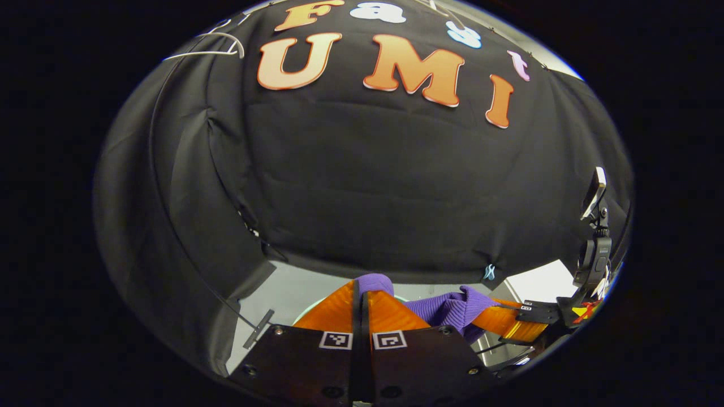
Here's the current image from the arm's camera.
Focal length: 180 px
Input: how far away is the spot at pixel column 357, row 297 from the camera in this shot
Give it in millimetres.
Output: That's 116 millimetres.
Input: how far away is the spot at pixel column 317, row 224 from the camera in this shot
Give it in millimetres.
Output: That's 763 millimetres.
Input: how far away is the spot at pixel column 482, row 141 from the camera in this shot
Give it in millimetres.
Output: That's 558 millimetres.
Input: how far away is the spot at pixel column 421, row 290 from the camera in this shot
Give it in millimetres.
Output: That's 904 millimetres.
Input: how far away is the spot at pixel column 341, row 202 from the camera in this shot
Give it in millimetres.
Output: That's 703 millimetres.
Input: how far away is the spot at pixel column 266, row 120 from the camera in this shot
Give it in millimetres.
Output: That's 533 millimetres.
